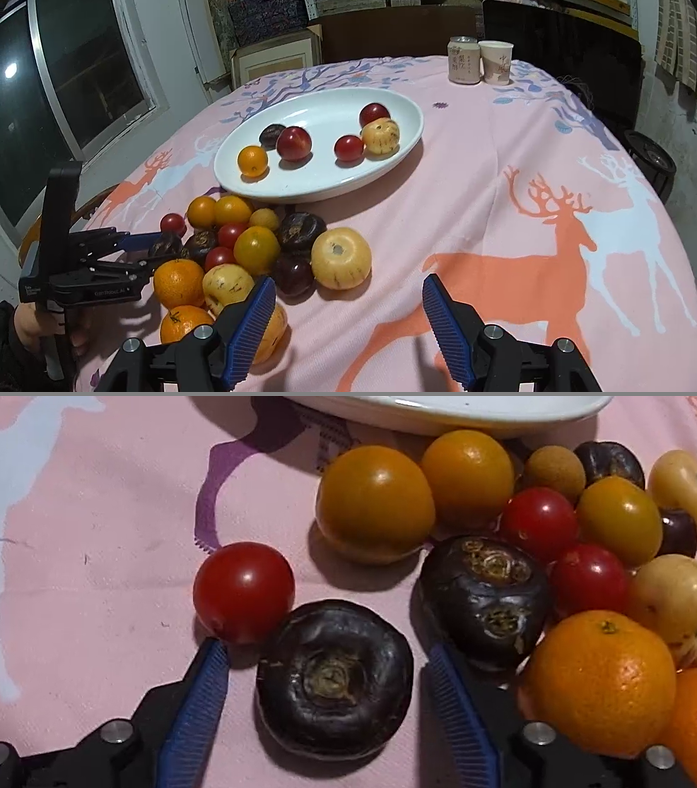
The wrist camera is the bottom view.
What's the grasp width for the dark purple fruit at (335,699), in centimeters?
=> 3.9 cm
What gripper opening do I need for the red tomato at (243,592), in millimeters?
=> 27 mm
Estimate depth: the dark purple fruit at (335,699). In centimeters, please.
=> 9.8 cm
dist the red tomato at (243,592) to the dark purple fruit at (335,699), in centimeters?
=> 3.7 cm
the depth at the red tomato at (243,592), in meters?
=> 0.113 m
